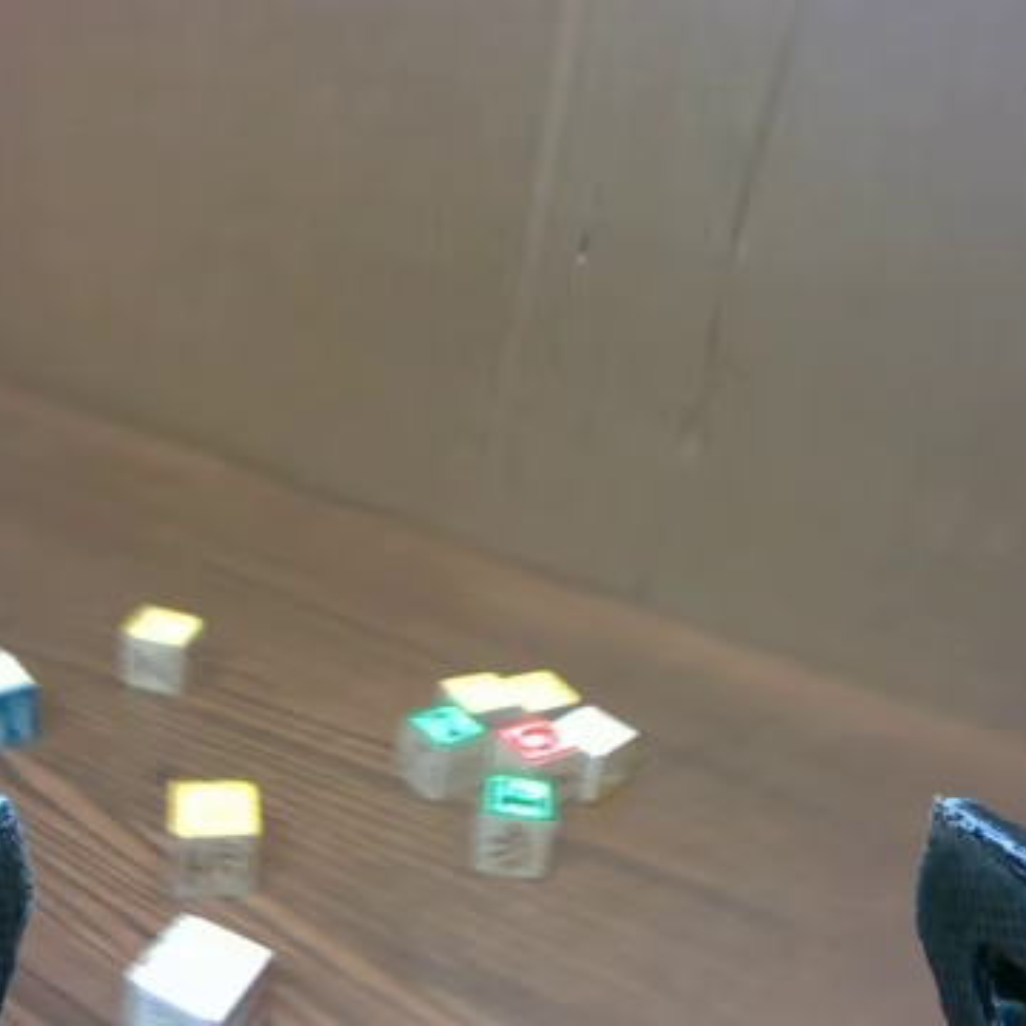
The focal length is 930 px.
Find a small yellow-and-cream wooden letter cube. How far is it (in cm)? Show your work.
Position in the image: (212, 807)
Opposite edges: (215, 782), (215, 896)
Span in pixels = 896 - 782 = 114 px
True span ~ 4.2 cm
Depth = focal length * true span / span in pixels = 930 * 4.2 / 114 = 34.3 cm
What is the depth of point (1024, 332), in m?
0.52
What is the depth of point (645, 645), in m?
0.61
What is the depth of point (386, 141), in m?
0.68
